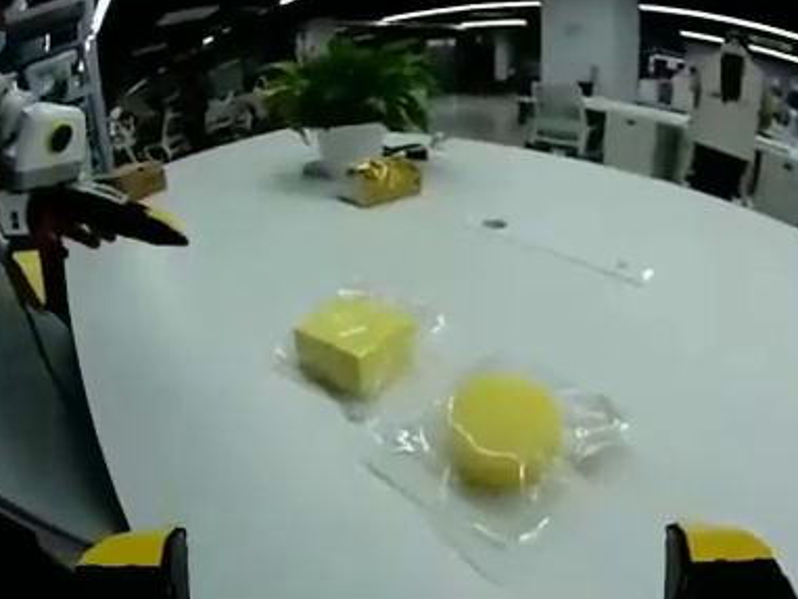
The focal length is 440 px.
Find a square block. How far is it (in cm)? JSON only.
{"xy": [354, 345], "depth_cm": 35.5}
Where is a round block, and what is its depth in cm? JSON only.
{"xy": [502, 428], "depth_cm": 27.8}
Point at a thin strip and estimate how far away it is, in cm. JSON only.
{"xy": [573, 257], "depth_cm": 57.5}
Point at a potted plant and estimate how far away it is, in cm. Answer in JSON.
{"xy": [351, 101], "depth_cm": 82.3}
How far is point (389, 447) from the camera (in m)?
0.32
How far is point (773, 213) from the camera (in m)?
2.19
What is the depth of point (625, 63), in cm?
439.6
